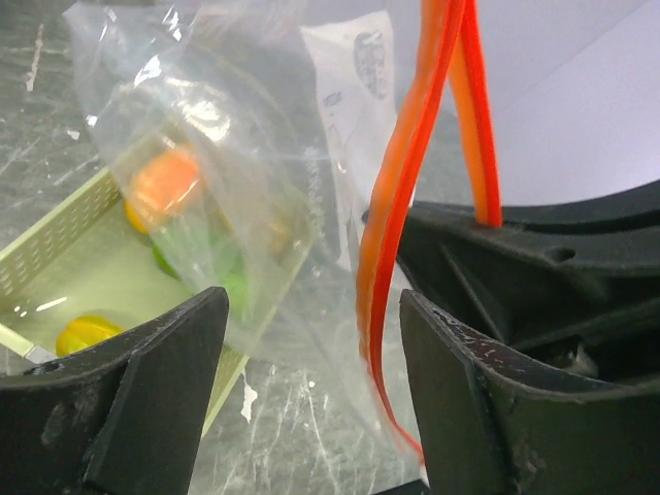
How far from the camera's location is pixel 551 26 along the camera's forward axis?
735 millimetres

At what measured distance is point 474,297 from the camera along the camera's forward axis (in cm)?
16.1

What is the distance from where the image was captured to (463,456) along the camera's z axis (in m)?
0.077

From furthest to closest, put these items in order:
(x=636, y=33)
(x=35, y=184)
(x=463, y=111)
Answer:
(x=636, y=33) > (x=35, y=184) > (x=463, y=111)

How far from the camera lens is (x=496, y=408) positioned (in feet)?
0.202

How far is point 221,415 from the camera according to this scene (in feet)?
1.373

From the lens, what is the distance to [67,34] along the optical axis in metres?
0.494

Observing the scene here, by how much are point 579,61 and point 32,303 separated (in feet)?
3.219

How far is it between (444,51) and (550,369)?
79mm

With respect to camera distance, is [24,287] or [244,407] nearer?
[24,287]

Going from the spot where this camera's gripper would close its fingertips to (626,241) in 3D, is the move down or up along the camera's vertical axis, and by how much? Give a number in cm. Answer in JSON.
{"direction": "up", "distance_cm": 2.1}

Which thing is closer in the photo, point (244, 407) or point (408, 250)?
point (408, 250)

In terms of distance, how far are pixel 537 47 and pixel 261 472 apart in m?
0.866

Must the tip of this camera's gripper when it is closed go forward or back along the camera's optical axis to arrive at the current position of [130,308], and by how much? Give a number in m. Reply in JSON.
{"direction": "forward", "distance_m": 0.259}

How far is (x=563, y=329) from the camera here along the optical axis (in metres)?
0.140

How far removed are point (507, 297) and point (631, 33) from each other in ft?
2.777

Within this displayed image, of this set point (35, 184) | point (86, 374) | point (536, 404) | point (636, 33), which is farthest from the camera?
point (636, 33)

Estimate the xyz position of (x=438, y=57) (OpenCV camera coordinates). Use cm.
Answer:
(2.8, -5.0, 10.3)

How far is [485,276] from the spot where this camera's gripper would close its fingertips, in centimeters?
6.2

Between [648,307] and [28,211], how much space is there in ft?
1.590

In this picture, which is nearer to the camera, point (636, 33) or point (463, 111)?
point (463, 111)

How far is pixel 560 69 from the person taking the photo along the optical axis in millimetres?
828

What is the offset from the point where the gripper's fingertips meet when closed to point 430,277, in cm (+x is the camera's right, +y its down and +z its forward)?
(4.4, -0.7, 2.9)

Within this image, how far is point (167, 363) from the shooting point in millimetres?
96

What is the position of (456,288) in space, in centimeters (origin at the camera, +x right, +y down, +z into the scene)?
(5.4, 1.6, 17.1)

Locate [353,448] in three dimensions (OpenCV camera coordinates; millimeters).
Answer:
(29, 238, 483)

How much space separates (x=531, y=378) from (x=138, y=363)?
7.6 cm
